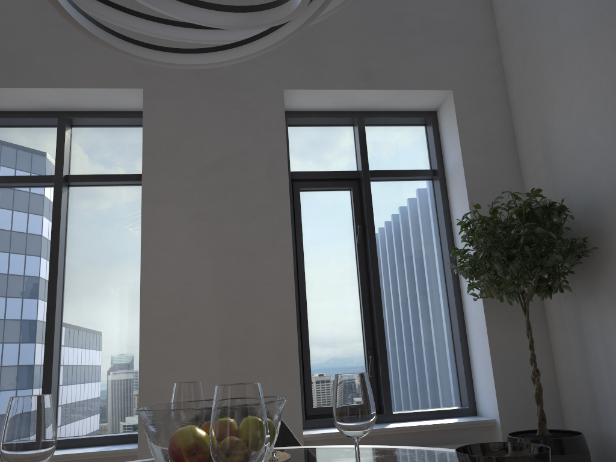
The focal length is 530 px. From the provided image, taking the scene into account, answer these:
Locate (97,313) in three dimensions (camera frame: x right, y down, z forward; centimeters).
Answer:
(-150, 59, 381)

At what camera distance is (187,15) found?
4.76 ft

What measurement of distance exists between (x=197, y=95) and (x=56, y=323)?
187 cm

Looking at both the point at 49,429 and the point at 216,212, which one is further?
the point at 216,212

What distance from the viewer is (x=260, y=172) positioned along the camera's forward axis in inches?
147

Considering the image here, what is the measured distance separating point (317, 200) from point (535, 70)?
6.00 ft

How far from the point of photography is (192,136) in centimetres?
374

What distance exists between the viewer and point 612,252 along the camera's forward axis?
3.05 m

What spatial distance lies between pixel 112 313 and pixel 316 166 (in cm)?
190

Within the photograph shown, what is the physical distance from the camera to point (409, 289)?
413 centimetres

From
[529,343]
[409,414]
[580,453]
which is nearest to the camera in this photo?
[580,453]

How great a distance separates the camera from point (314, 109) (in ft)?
14.0

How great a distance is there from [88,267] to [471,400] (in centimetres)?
294

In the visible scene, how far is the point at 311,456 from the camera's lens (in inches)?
57.7

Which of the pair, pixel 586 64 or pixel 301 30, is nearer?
pixel 301 30

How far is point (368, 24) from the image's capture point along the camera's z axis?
13.6ft

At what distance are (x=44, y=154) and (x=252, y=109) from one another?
1644mm

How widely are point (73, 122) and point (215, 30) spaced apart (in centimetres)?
280

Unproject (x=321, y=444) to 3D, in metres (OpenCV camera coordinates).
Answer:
(0.09, 1.39, 3.47)

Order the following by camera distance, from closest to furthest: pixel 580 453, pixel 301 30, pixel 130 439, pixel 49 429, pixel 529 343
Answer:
pixel 49 429 < pixel 301 30 < pixel 580 453 < pixel 529 343 < pixel 130 439

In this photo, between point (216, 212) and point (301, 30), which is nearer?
point (301, 30)

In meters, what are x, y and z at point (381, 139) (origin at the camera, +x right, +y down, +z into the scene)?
(0.61, -0.76, 4.43)

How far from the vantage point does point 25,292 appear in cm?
378
